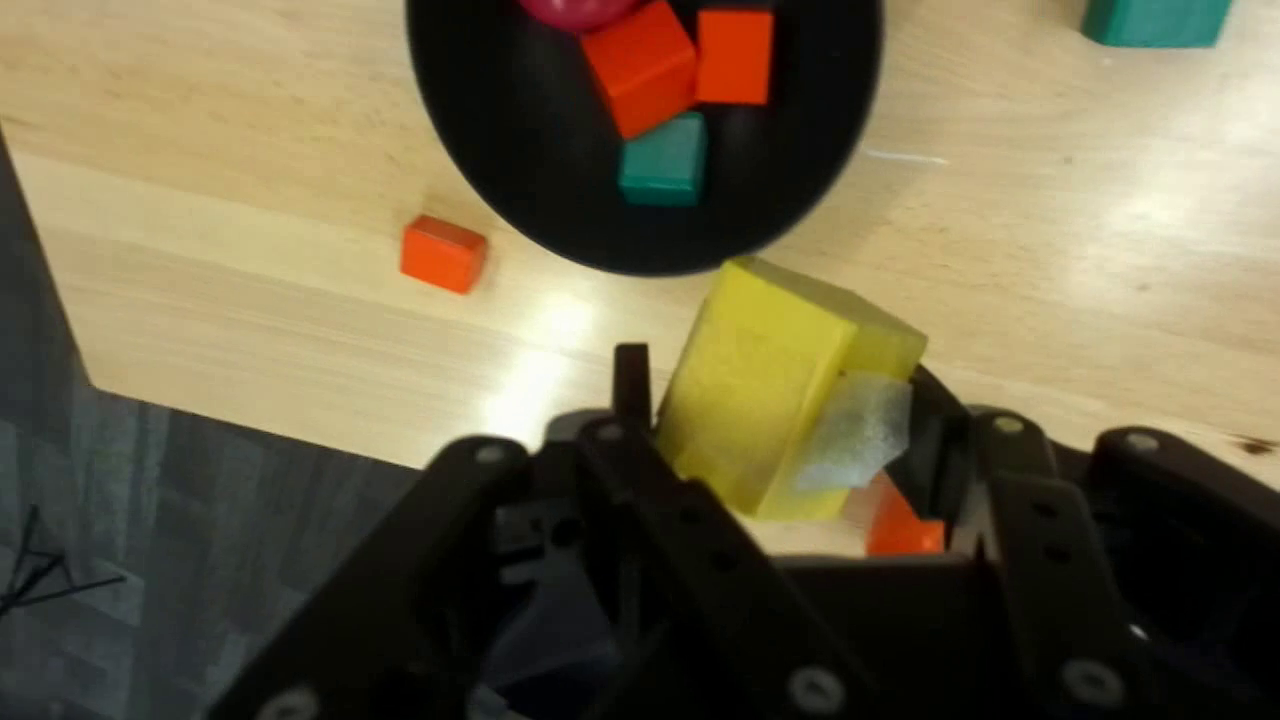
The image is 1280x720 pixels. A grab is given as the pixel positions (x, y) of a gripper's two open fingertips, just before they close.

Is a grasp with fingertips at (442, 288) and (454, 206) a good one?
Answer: Yes

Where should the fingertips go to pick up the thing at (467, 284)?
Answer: [[428, 177], [461, 313]]

